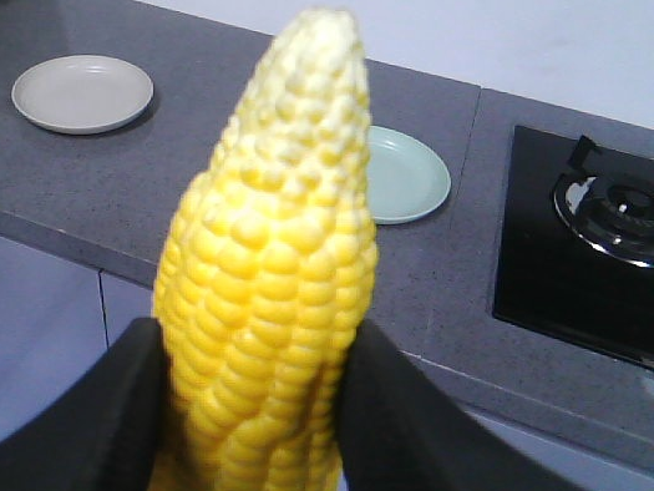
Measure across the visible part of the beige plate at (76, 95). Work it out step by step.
Physical size ≈ 19.7 cm
Edges: (11, 95), (152, 95)
Size in the image = 152 - 11 = 141 px
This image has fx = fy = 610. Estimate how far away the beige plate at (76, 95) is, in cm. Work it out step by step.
Depth = focal length · physical size / size in the image = 610 · 19.7 / 141 = 85.2 cm
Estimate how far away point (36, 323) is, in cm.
87.1
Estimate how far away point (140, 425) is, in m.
0.096
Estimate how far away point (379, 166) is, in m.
0.839
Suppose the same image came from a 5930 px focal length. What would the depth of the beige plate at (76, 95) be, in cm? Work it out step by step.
Depth = focal length · physical size / size in the image = 5930 · 19.7 / 141 = 828.5 cm
